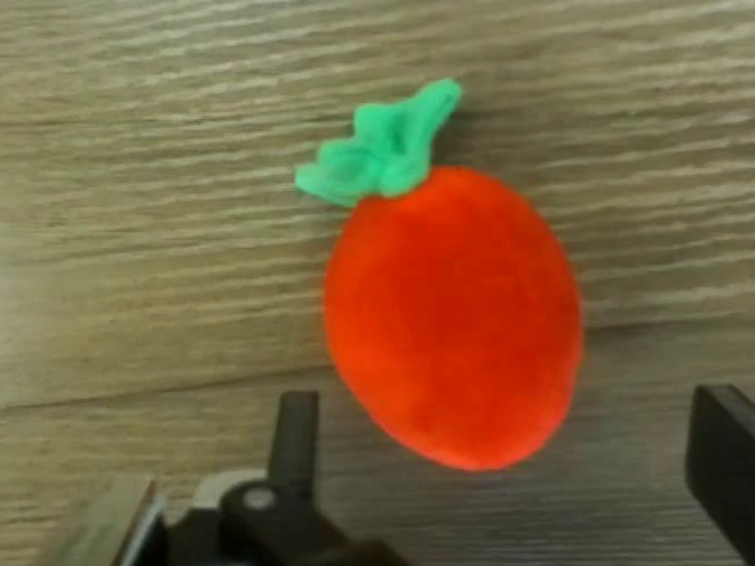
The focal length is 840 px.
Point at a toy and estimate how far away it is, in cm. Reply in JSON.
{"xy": [458, 318], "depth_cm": 17.2}
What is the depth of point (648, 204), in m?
0.19
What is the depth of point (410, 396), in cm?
17.8
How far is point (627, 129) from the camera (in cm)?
18.4
